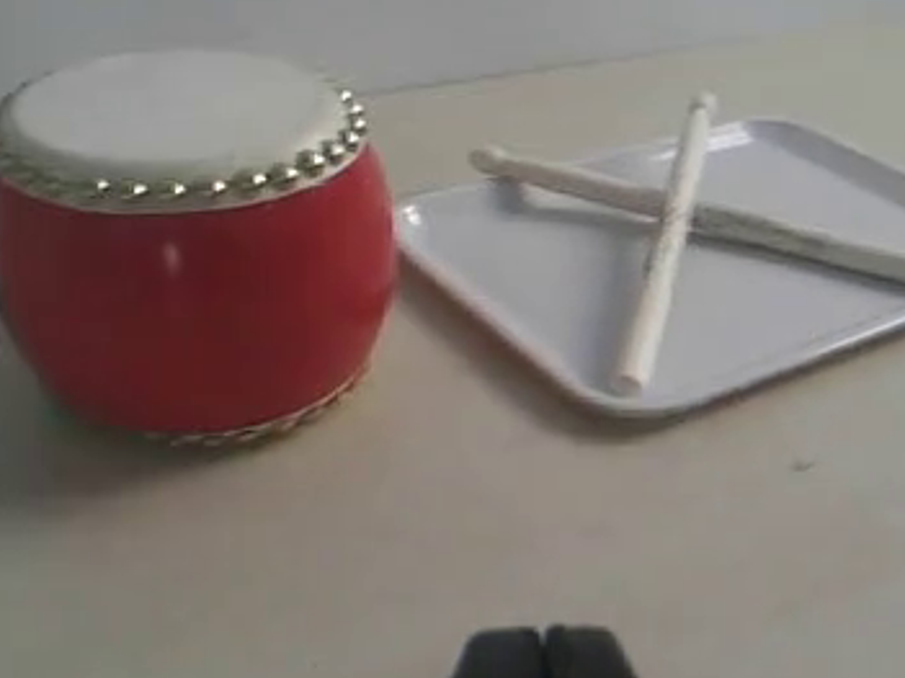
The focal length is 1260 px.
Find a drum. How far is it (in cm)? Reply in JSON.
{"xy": [186, 233], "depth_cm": 38.1}
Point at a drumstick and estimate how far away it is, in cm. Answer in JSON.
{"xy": [720, 222], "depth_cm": 57.2}
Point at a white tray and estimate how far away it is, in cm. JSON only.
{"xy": [542, 266], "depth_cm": 55.1}
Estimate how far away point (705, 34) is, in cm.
81.2
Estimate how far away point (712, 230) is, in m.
0.575
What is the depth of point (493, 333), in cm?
50.6
